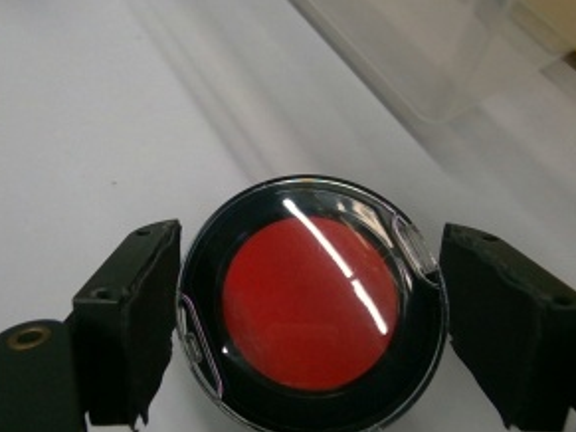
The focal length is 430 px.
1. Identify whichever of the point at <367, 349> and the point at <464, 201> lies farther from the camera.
The point at <464, 201>.
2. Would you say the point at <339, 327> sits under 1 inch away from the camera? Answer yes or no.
No.
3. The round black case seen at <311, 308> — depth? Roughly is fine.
3 inches.
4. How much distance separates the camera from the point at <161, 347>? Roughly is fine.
3 inches.
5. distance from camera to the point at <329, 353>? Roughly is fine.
3 inches.
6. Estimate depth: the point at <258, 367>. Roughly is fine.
3 inches.
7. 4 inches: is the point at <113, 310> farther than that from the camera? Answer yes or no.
No.
